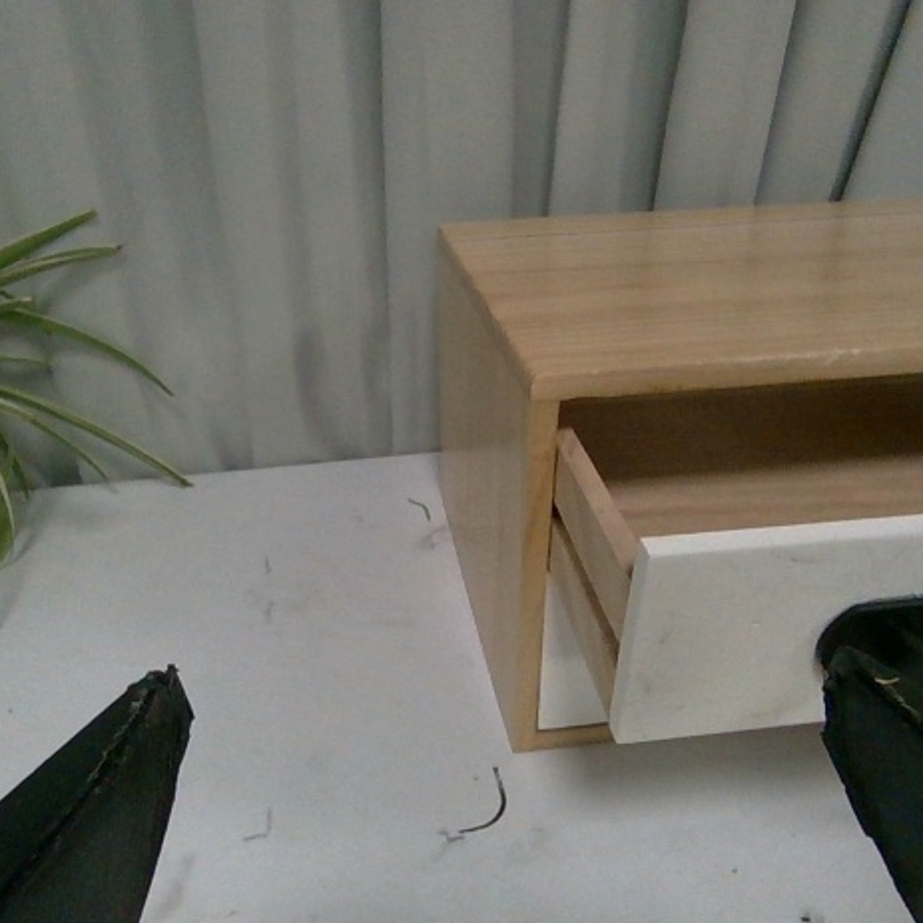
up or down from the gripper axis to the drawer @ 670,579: down
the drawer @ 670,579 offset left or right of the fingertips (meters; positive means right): 0.062
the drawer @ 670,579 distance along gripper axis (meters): 0.098
